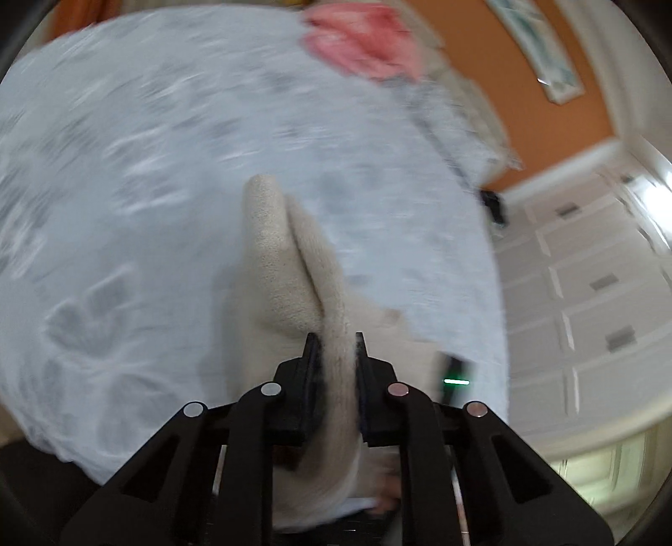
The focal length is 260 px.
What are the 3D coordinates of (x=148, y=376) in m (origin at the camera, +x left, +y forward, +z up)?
(0.157, 0.163, -0.086)

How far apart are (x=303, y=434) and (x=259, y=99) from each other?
19.25 inches

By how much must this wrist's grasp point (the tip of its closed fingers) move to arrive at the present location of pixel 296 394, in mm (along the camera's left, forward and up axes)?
(13, -49, -6)

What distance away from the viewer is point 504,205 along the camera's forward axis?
211.7 centimetres

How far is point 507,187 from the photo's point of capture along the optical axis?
2006 millimetres

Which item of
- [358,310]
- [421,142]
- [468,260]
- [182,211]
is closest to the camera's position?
[182,211]

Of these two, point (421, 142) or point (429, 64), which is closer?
point (421, 142)

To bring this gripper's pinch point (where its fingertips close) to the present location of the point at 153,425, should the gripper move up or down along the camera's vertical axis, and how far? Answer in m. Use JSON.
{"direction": "down", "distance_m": 0.092}

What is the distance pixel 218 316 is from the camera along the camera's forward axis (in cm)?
23.0

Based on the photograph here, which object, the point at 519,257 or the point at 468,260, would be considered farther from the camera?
the point at 519,257

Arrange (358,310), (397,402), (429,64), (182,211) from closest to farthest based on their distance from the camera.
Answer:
1. (397,402)
2. (182,211)
3. (358,310)
4. (429,64)

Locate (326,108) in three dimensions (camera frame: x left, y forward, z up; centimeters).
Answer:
(2.3, 52.4, 39.0)

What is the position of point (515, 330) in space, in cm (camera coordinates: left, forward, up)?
(-130.1, 152.5, -40.6)

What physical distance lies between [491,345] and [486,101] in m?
1.714

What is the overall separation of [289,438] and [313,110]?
58.2cm

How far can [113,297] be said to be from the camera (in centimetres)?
16.1

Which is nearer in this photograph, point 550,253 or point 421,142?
point 421,142

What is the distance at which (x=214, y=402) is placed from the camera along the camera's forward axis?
19.6cm

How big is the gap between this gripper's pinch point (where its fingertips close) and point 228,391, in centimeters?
14.8

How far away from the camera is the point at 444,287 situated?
611 mm

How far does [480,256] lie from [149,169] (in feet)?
3.863

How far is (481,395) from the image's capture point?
1.969 feet

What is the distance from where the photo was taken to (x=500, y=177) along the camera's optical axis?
76.55 inches

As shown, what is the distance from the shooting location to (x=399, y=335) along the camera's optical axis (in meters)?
0.389

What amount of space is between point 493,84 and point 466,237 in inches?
58.41

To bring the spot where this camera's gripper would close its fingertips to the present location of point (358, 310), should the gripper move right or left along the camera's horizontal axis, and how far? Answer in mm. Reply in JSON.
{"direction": "right", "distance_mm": 30}

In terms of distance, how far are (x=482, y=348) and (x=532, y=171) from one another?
211.9cm
